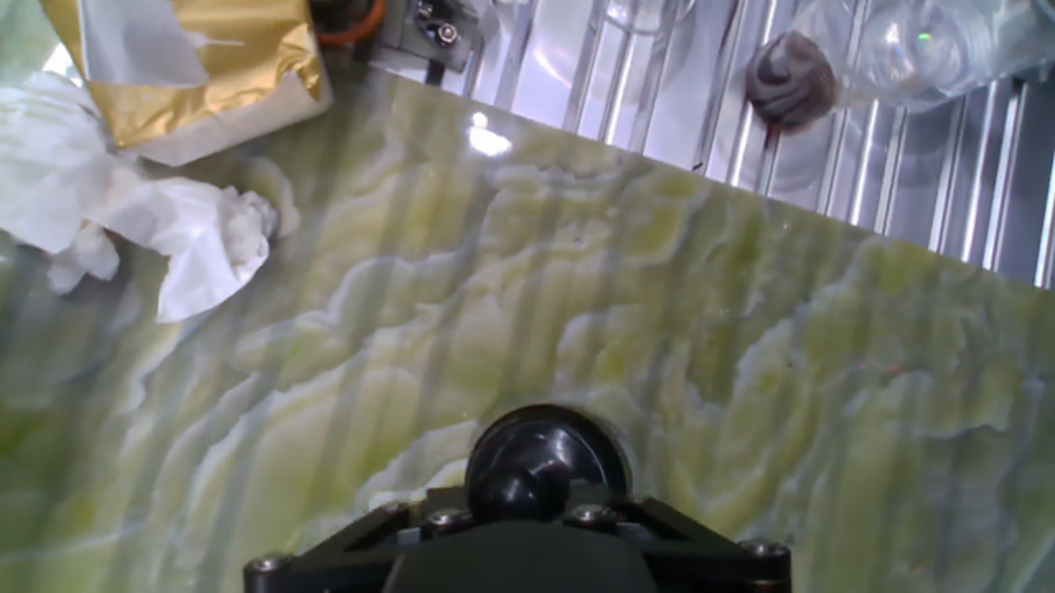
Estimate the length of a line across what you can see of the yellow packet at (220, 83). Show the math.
Real span ≈ 10.4 cm
Edge pixels: (86, 83), (327, 83)
Span in pixels = 327 − 86 = 241 px
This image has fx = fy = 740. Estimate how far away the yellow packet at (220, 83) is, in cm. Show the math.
Depth = focal length × real span ÷ span in pixels = 740 × 10.4 ÷ 241 = 31.9 cm
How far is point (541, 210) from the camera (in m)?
0.409
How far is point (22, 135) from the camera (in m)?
0.341
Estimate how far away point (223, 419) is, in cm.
36.7
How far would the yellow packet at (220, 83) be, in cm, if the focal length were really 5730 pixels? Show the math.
Depth = focal length × real span ÷ span in pixels = 5730 × 10.4 ÷ 241 = 247.3 cm
